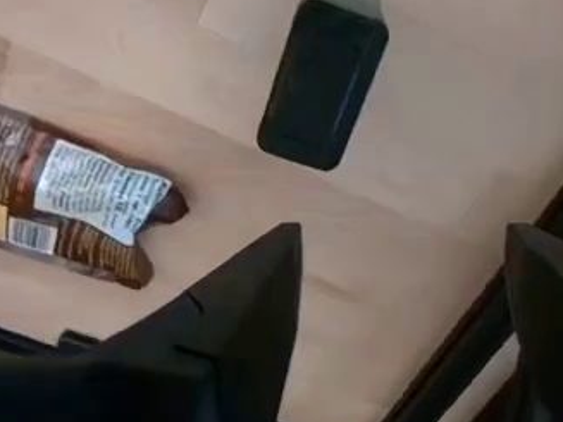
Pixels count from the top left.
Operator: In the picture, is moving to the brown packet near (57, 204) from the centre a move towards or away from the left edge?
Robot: Towards
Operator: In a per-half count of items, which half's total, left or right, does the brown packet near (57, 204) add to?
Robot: Left
